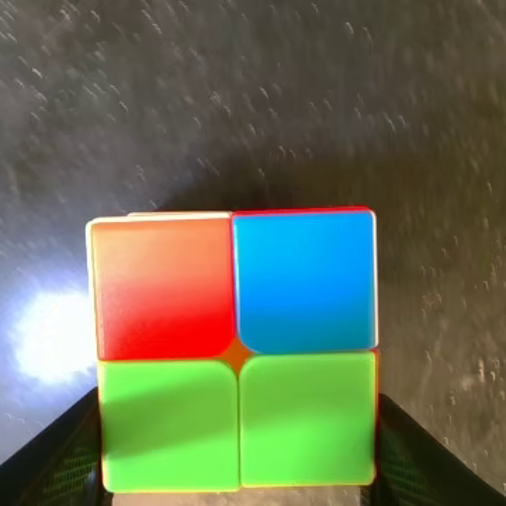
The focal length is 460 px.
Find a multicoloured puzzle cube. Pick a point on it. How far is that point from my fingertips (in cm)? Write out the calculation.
Where the fingertips would meet: at (240, 399), depth ≈ 9.9 cm
Multicoloured puzzle cube: at (234, 293), depth ≈ 8.0 cm
Ahead = object depth - fingertip depth = 8.0 - 9.9 = -1.9 cm
Right of the fingertips ≈ -0.1 cm
Down from the fingertips ≈ -2.4 cm
Distance = sqrt(ahead^2 + right^2 + down^2) = sqrt((-1.9)^2 + (-0.1)^2 + (-2.4)^2) = 3.1 cm
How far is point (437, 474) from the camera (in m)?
0.064
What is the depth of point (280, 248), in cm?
7.9
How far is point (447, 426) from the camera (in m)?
0.134
